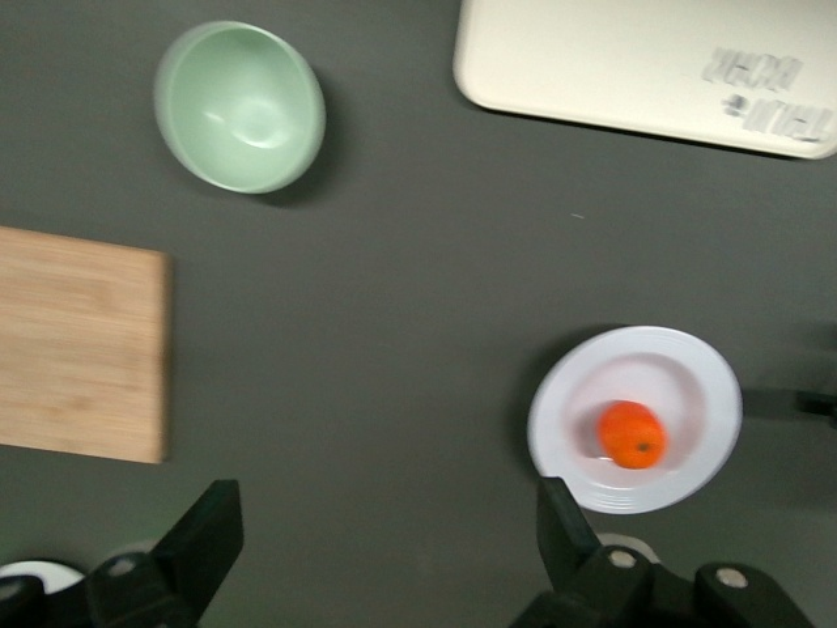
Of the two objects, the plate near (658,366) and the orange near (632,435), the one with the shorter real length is the orange.
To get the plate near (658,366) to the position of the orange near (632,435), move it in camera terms 4cm to the left, 7cm down and 2cm back.
